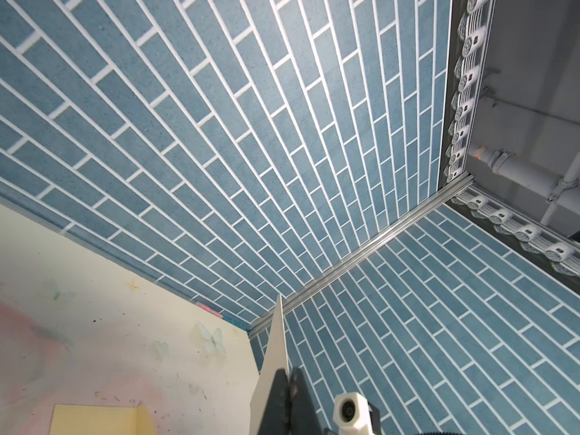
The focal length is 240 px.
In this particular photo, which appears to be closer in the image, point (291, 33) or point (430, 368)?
point (291, 33)

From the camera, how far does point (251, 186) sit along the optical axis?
0.566m

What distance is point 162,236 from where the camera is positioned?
54.7cm

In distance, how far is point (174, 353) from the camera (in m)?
0.483

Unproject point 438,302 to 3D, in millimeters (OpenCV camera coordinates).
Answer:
(439, 237, 707)

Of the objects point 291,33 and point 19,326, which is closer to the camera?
point 19,326

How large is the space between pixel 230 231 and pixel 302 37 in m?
0.405

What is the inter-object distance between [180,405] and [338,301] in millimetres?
554

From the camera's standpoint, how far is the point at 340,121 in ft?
1.852

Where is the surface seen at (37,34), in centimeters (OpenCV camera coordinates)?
(-32.0, -21.7, 32.4)

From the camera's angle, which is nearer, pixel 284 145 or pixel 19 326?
pixel 19 326

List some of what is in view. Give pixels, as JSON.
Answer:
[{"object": "letter", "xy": [275, 350]}]

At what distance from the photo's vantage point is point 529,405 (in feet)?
1.708

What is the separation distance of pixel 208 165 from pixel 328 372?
0.651 meters

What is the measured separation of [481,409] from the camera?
0.546m

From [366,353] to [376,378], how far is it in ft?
0.213

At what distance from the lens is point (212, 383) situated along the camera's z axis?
0.529 meters

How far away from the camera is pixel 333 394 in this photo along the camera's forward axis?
0.682 metres
